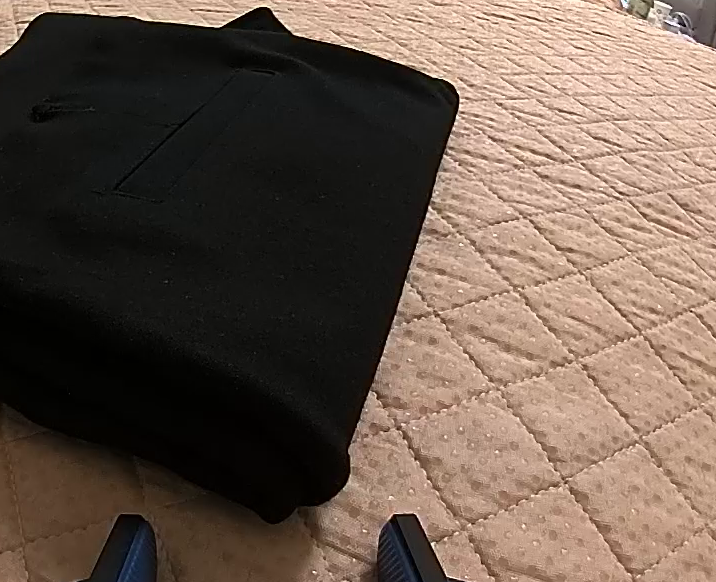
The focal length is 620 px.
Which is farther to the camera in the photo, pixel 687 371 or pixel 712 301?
pixel 712 301

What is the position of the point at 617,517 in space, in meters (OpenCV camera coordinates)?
(0.065, 0.052, 0.133)

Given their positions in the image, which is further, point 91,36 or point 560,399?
point 91,36

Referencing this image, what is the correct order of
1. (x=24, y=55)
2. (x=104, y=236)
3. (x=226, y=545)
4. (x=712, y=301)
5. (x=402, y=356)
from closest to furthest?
1. (x=226, y=545)
2. (x=104, y=236)
3. (x=402, y=356)
4. (x=712, y=301)
5. (x=24, y=55)

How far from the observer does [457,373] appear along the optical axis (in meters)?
0.161

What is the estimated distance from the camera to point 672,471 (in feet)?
0.474

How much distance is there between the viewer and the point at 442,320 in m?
0.177

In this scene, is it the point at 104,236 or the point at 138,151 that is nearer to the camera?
the point at 104,236

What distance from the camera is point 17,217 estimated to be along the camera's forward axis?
0.149m

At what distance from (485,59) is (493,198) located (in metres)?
0.165

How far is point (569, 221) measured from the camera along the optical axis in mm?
224

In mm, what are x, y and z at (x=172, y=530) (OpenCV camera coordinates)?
(-38, 50, 118)

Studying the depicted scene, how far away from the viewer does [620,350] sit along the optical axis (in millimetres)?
176

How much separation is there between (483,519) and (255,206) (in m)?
0.097

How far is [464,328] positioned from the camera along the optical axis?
0.175m

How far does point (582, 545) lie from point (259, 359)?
0.084 meters

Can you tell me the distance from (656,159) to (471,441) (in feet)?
0.698

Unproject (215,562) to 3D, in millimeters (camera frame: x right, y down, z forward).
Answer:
(-28, 55, 114)

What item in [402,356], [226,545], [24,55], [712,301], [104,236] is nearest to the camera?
[226,545]

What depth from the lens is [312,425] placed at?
114 millimetres

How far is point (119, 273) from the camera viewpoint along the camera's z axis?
134mm

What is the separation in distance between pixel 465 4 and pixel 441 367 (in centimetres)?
38.9

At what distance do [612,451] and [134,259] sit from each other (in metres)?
0.129
